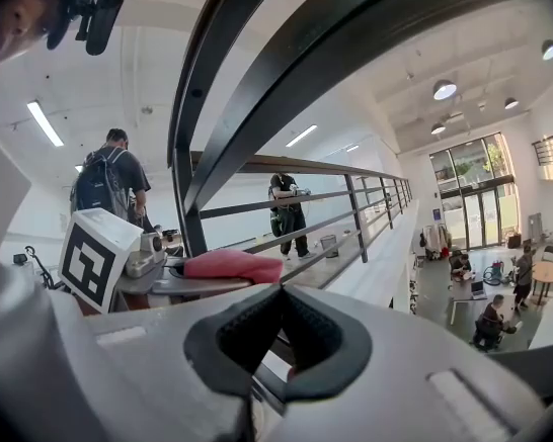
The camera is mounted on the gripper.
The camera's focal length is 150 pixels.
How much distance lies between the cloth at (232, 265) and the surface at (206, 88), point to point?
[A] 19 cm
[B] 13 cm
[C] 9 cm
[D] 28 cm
[D]
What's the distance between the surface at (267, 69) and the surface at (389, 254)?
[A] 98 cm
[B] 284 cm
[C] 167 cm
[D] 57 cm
[C]
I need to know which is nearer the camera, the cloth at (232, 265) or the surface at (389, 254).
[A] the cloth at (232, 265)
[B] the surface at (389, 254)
[A]
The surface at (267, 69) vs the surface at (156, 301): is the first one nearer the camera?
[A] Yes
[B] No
[A]
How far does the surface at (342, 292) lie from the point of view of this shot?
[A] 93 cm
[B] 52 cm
[A]
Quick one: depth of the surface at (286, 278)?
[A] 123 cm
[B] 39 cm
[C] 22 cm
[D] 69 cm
[D]
